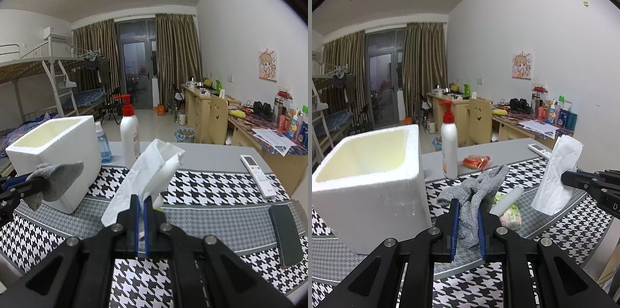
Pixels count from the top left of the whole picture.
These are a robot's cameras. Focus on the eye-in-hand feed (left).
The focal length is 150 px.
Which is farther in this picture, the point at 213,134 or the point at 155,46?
the point at 155,46

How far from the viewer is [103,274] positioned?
0.125 feet

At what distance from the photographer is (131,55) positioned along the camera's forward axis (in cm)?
314.0

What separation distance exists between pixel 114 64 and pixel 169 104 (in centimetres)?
174.1

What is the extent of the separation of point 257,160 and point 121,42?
405.0cm

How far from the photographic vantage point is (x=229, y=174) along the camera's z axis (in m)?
0.371

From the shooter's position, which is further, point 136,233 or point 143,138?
point 143,138

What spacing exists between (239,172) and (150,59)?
3.760 m

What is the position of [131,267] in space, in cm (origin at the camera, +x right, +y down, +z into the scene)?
(-3.0, 17.7, 17.6)

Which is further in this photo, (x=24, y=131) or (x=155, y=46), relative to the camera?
(x=155, y=46)

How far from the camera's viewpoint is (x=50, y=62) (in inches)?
50.16

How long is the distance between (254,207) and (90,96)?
3.553 meters

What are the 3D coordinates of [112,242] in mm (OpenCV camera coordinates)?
(-20, 44, 61)

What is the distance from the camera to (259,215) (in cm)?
24.1

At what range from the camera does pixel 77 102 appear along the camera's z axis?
276.9 cm

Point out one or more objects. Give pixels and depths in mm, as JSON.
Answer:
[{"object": "table", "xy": [211, 222], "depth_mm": 245}, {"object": "white tissue", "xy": [147, 165], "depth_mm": 114}]

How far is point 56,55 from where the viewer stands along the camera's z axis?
2270 mm

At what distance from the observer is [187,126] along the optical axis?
2.680 metres
